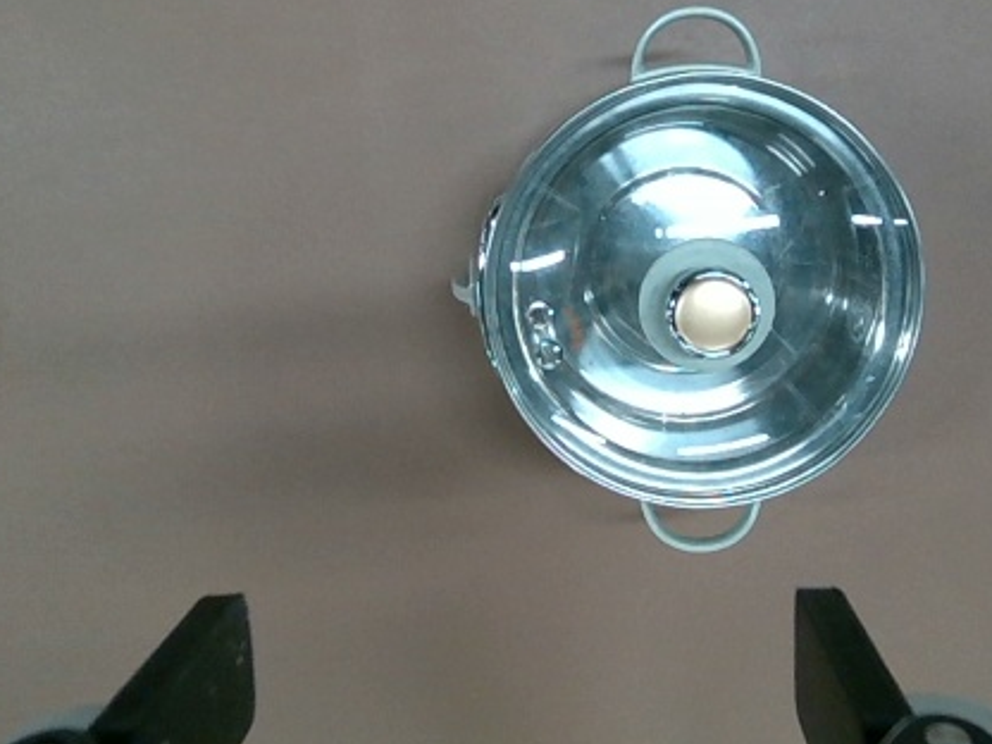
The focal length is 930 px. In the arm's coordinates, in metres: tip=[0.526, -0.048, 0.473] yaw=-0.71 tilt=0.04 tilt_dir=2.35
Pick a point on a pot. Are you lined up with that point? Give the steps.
Pot: pixel (702, 306)
Where the gripper would land: (586, 289)
Error right in the picture ≈ 0.060 m
Error up in the picture ≈ 0.008 m
Picture right, in the arm's axes = (cos(yaw), sin(yaw)) = (cos(-0.71), sin(-0.71)) = (0.758, -0.652)
Picture up, in the arm's axes = (-sin(yaw), cos(yaw)) = (0.652, 0.758)
Move = error right · picture right + error up · picture up = 0.060 · (0.758, -0.652) + 0.008 · (0.652, 0.758) = (0.051, -0.033) m
Target = tip + move = (0.526, -0.048) + (0.051, -0.033) = (0.577, -0.081) m
Length of the move = √(0.051² + (-0.033)²) = 0.061 m
Lined up (within 0.02 m)? 0.061 ≥ 0.02, so no
